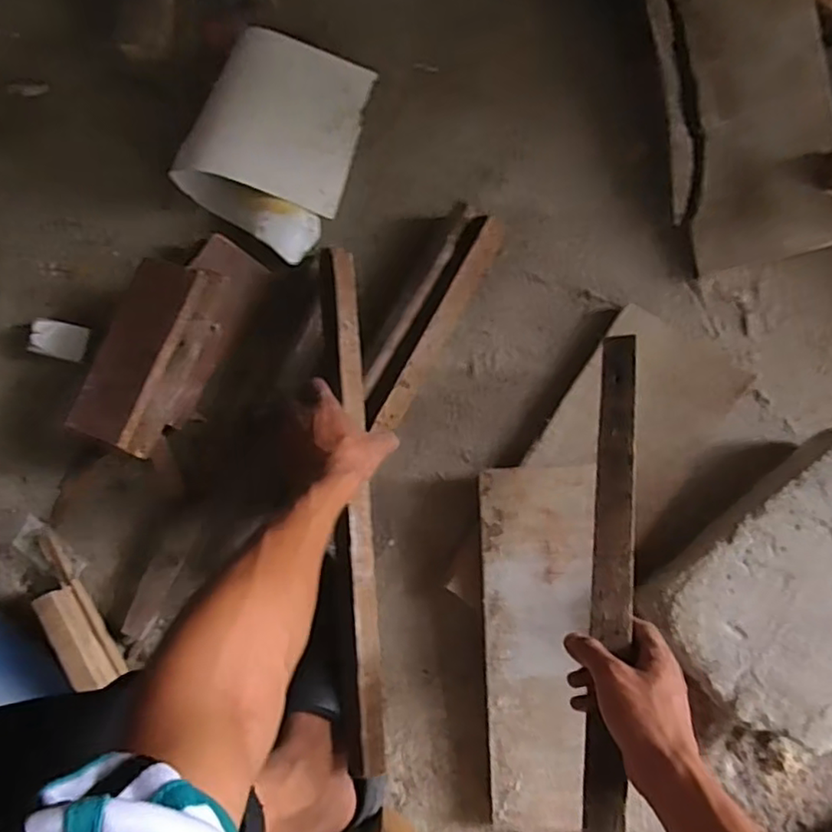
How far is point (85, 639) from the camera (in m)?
0.639
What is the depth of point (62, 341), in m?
0.703
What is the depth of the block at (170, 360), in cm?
65.5
